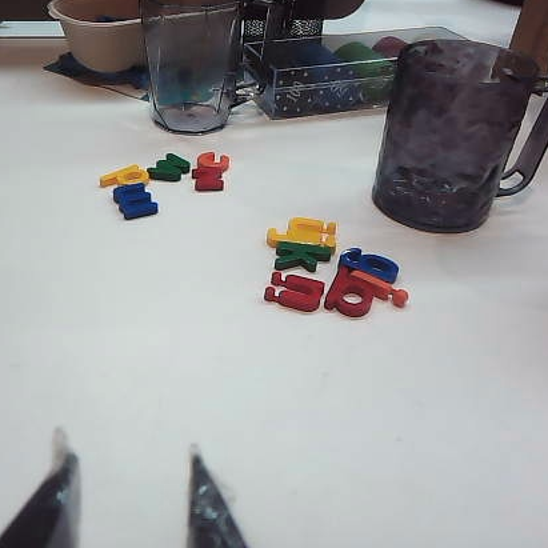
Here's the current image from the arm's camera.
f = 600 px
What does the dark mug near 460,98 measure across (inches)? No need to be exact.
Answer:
Approximately 4 inches.
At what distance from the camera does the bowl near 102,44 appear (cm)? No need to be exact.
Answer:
Approximately 54 centimeters.
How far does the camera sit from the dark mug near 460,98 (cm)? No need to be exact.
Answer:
Approximately 33 centimeters.
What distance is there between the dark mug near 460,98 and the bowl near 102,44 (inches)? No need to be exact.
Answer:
Approximately 13 inches.
